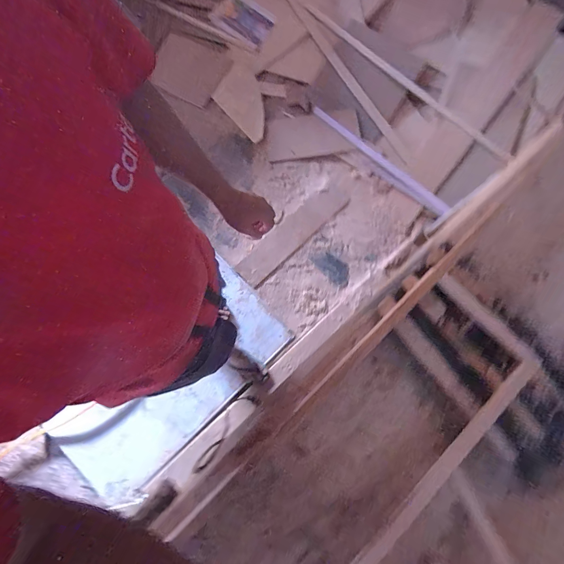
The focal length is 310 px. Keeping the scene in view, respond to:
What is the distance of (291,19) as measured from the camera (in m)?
1.534

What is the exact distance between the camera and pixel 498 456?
0.561 m

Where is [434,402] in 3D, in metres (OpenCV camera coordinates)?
(0.278, 0.219, 0.573)

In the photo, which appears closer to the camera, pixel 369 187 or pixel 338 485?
pixel 338 485

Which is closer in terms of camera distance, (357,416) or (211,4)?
(357,416)

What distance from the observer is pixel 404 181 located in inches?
56.28

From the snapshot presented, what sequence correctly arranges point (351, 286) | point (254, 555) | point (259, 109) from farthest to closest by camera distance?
1. point (259, 109)
2. point (351, 286)
3. point (254, 555)

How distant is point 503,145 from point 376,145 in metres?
0.524

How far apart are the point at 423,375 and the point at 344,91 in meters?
1.465

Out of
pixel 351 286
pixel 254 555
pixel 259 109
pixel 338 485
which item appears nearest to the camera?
pixel 254 555

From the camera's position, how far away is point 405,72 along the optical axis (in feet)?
4.929

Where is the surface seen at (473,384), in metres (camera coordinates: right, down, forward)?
(0.356, 0.190, 0.584)

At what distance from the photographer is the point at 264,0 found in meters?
1.557

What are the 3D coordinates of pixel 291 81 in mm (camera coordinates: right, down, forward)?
(46, -1000, 1568)

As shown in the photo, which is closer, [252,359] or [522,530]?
[522,530]

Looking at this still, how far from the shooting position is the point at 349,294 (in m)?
1.391

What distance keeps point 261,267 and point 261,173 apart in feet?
1.500

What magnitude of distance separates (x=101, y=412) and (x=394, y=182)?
1584 mm

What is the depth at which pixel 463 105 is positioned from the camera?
4.526ft

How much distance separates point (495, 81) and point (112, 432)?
2085 mm

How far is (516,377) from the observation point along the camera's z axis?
57.9 centimetres

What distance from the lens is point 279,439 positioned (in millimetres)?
588

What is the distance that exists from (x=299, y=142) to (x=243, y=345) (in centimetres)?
98.8
